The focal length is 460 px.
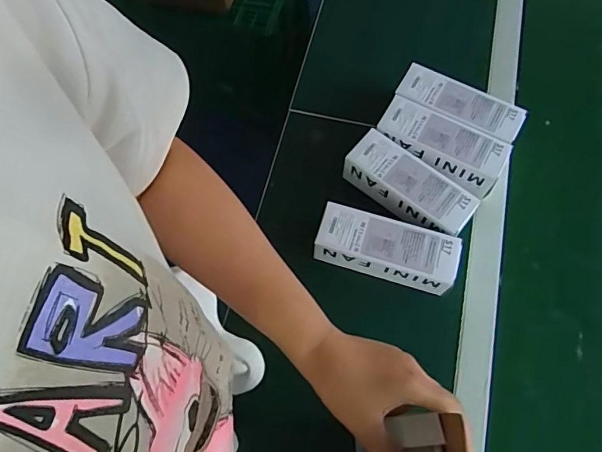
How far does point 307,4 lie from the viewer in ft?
5.276

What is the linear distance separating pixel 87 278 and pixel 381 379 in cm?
25.7

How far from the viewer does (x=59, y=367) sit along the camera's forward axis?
0.173m

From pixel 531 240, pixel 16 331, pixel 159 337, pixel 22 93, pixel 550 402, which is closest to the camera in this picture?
pixel 16 331

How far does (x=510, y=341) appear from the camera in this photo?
0.611 m

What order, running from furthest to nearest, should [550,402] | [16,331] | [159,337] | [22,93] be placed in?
[550,402] → [159,337] → [22,93] → [16,331]

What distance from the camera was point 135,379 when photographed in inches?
7.61

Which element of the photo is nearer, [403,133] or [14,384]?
[14,384]

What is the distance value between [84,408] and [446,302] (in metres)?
0.508

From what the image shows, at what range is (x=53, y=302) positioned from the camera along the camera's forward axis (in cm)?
17.1

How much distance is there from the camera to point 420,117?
0.633m

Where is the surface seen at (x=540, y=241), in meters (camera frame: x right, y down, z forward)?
(0.334, 0.022, 0.641)

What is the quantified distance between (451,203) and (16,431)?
20.51 inches

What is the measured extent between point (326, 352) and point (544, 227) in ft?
1.428

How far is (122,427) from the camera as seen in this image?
187 mm

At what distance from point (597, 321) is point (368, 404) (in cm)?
38.5

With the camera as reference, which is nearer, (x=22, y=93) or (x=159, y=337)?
(x=22, y=93)

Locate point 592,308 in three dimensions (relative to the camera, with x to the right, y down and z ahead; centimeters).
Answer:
(37.1, 10.5, 58.6)

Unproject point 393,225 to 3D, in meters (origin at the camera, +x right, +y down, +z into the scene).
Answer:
(0.116, -0.001, 0.578)

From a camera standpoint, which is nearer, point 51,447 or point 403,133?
point 51,447

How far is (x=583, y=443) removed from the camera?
0.530 meters

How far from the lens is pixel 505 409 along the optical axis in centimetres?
57.6

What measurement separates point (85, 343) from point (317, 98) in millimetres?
770
